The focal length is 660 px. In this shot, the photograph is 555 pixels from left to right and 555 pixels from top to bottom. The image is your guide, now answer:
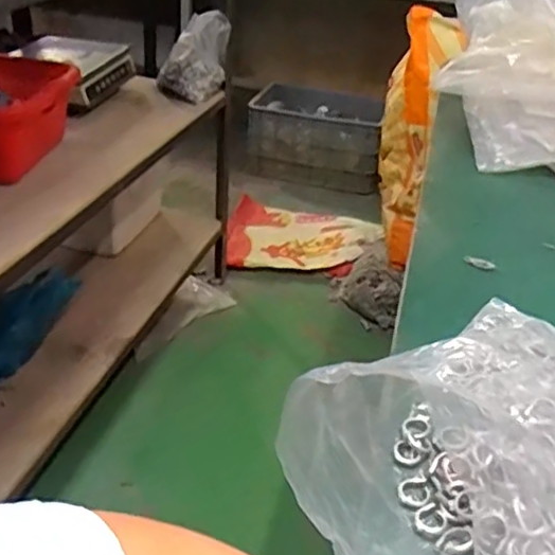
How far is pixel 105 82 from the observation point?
4.815 feet

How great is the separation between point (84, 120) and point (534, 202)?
2.924 ft

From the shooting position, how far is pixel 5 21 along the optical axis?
1485mm

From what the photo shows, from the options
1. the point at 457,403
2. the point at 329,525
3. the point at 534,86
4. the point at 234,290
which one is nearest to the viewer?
the point at 329,525

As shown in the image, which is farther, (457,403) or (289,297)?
(289,297)

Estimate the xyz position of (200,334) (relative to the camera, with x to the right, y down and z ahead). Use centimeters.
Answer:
(-21.0, 15.4, 180.5)

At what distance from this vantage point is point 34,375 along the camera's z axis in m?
1.26

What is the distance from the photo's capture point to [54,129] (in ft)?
3.83

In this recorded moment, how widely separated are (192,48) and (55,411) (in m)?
0.84

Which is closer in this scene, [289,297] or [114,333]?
[114,333]

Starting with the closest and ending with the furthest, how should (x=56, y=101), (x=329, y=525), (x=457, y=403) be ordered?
1. (x=329, y=525)
2. (x=457, y=403)
3. (x=56, y=101)

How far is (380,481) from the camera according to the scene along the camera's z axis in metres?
0.50

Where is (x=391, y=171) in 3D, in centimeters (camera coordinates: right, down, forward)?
(30.8, -28.9, 180.7)

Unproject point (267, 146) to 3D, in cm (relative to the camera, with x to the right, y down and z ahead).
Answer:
(-3.7, -47.6, 240.4)

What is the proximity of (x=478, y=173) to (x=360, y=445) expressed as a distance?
637 millimetres

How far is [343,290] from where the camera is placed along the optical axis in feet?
6.44

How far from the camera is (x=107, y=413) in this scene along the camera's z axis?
1.59 m

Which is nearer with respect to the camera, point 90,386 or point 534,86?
point 534,86

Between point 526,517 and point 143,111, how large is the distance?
4.051 feet

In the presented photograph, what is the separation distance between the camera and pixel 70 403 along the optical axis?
1.24 meters

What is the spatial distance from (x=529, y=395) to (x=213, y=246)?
4.395ft

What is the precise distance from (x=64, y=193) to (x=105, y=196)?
7.8cm

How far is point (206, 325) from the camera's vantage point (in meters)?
1.83
